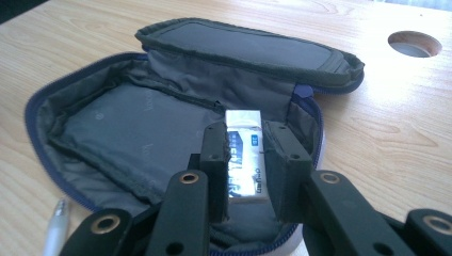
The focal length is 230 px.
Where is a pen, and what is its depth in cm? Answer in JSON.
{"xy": [57, 226], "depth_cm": 15.4}
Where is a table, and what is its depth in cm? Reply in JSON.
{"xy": [393, 132], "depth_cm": 18.5}
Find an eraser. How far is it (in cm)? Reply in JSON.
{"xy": [244, 155], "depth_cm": 9.4}
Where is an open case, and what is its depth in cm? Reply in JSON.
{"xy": [123, 132], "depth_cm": 19.8}
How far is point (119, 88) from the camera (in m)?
0.232
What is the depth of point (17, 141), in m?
0.215
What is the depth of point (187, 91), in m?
0.221
